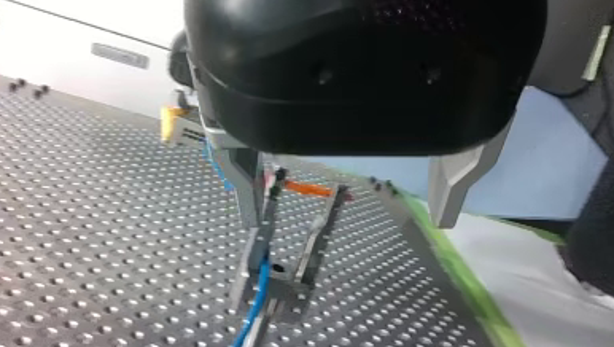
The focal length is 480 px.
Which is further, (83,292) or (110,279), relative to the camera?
(110,279)

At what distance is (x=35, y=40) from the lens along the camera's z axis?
71.3cm

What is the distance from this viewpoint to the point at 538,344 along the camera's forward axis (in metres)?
0.472

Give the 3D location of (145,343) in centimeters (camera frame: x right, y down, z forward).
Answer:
(-10.2, 10.7, 30.5)

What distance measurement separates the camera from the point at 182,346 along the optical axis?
1.023ft

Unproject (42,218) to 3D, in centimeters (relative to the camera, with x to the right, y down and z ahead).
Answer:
(-21.4, 3.7, 39.4)

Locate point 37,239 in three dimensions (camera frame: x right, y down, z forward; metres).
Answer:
(-0.203, 0.050, 0.367)

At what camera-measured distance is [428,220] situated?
70.8cm

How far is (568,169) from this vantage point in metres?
0.891

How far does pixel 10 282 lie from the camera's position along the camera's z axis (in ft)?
1.038

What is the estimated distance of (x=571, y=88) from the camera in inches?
34.12

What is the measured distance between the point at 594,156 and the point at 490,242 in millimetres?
338

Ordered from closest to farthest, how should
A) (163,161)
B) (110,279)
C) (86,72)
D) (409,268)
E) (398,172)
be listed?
(110,279) < (409,268) < (163,161) < (86,72) < (398,172)

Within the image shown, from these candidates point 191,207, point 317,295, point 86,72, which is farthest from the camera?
point 86,72

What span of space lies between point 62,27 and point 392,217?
0.546 m

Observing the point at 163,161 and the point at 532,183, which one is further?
the point at 532,183

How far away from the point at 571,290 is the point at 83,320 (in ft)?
2.021

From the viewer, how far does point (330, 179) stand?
2.413 ft

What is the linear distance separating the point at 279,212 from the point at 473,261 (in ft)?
0.866

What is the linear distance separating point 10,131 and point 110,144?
102mm

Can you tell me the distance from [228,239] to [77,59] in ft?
1.445

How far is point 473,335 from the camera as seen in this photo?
44.4 cm

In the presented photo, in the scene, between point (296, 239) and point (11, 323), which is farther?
point (296, 239)
